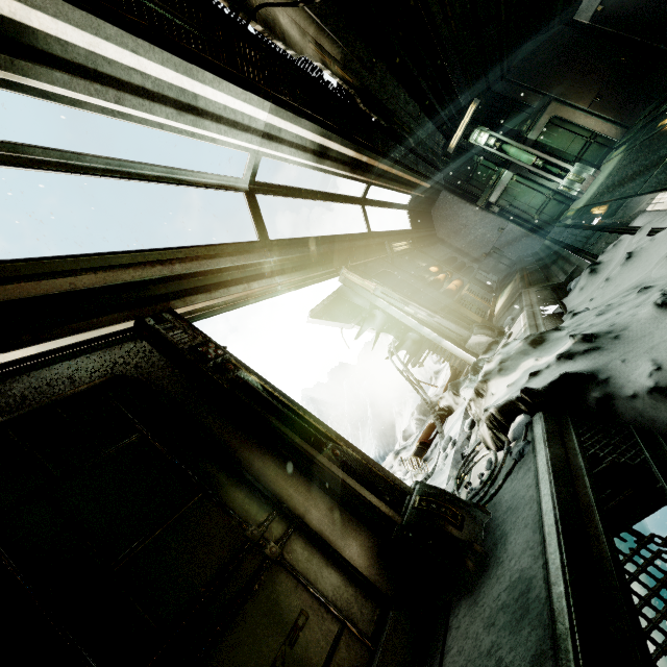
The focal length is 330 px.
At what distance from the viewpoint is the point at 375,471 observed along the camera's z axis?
2.18 meters

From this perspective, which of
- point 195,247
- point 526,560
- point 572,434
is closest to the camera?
point 526,560

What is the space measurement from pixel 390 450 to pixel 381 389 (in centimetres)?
390

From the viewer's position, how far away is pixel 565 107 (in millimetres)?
10445

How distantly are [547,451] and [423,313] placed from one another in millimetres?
3602

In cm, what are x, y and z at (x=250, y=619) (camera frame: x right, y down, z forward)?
(-37, 128, 149)

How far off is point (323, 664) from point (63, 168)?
10.9ft

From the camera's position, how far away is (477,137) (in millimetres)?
11250

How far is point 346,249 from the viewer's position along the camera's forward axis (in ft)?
19.7

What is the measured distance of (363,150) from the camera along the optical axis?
5836mm

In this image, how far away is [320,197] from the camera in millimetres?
5508

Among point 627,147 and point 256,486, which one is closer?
point 256,486

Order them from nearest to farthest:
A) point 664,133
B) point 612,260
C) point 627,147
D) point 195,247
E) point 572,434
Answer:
1. point 572,434
2. point 195,247
3. point 612,260
4. point 664,133
5. point 627,147

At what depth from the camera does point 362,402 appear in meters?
21.9

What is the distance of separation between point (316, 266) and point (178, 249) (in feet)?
7.60

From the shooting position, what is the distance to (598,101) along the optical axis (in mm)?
10070

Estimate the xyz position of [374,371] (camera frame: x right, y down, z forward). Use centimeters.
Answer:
(266, 246, 2158)

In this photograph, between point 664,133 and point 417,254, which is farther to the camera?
point 417,254

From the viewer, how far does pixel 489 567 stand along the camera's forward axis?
1635 mm

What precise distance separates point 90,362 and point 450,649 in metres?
2.56

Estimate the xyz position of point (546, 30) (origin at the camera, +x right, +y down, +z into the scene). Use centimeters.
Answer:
(641, -911, 1003)

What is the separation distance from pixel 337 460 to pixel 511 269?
10647 millimetres

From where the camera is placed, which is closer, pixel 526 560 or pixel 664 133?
pixel 526 560
